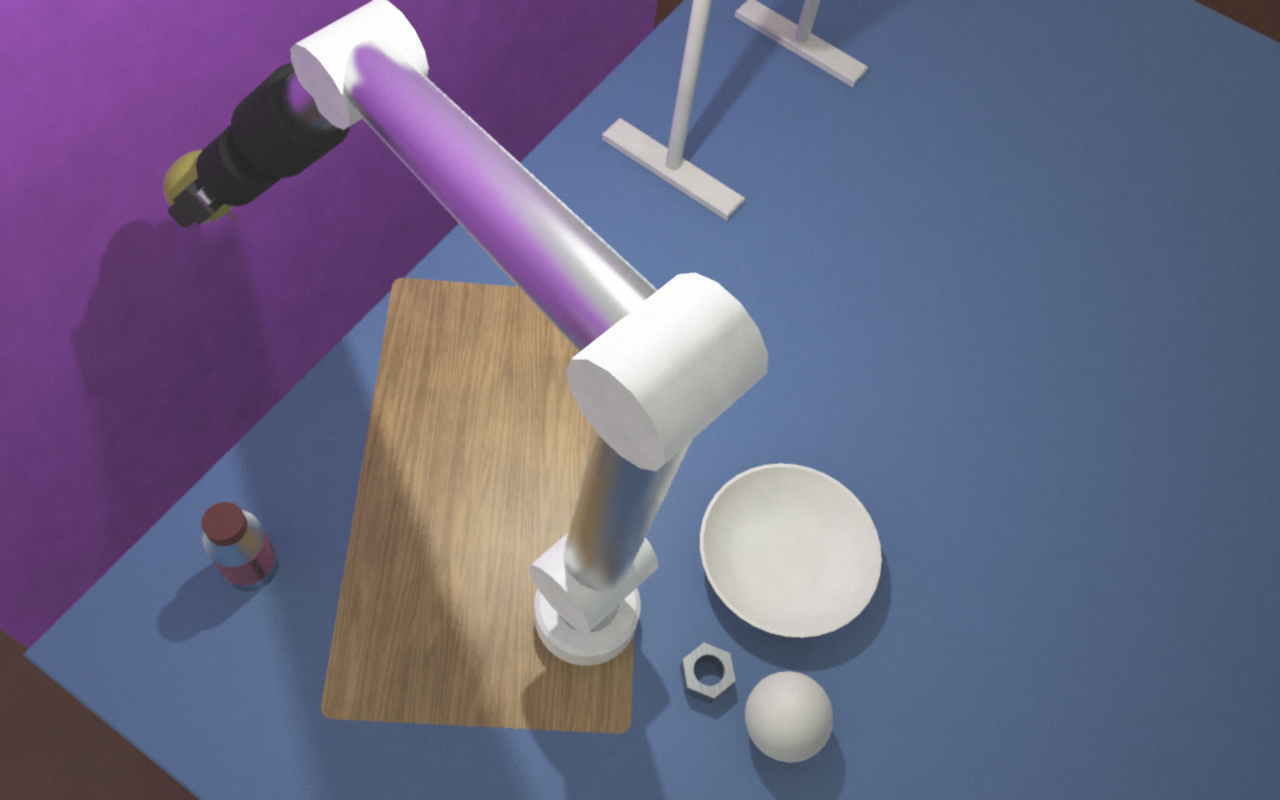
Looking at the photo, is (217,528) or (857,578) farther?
(857,578)

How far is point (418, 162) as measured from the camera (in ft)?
2.13

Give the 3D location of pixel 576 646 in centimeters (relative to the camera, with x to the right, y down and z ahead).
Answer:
(-4.9, 19.0, 84.2)

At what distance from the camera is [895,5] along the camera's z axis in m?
1.27

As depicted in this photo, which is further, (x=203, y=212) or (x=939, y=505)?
(x=939, y=505)

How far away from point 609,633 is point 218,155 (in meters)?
0.47

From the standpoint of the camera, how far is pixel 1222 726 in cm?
89.6

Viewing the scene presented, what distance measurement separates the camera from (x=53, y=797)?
5.427ft

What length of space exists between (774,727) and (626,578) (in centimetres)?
16.2

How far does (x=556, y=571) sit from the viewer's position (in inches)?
29.70

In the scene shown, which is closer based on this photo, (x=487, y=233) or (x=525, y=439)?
(x=487, y=233)

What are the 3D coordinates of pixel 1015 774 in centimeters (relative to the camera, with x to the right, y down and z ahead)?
(29.6, 29.6, 86.1)

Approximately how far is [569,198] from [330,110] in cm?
36.1

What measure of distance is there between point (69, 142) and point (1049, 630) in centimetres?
93.8

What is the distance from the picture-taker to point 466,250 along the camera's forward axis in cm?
105.2

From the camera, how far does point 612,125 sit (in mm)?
1130

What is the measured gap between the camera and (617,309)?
0.51 meters
